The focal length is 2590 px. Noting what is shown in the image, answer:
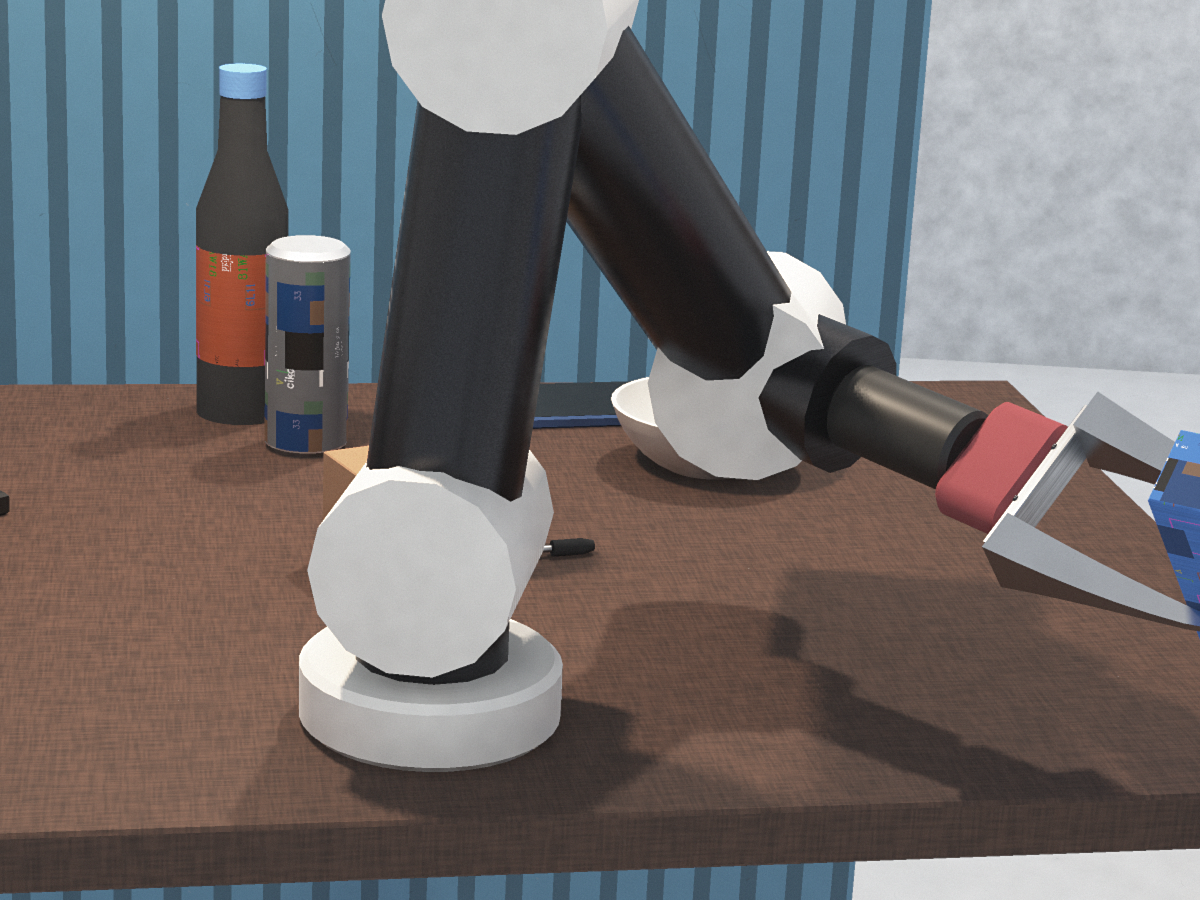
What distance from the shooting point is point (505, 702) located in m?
1.226

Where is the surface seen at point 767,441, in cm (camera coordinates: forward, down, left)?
(135.2, -0.4, -8.8)

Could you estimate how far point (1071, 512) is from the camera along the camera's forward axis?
161.8 cm

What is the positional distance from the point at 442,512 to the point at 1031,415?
308 mm

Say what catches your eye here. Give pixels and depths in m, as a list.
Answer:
- plug (569, 547): 1.499 m

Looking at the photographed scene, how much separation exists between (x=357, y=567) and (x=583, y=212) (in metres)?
0.200

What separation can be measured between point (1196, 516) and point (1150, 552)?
0.434 meters

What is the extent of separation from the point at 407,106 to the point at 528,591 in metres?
0.705

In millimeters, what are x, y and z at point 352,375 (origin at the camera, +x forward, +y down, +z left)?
(2114, -61, 202)

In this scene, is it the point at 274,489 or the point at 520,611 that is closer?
the point at 520,611

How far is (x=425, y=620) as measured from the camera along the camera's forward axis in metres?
1.208

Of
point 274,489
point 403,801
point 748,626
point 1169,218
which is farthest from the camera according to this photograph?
point 1169,218

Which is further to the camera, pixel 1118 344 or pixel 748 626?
pixel 1118 344

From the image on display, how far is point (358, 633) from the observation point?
1216 millimetres

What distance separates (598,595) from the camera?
1.448m

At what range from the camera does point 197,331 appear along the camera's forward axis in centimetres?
170.0

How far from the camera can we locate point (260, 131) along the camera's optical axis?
1.660 m

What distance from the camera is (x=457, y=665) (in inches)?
47.76
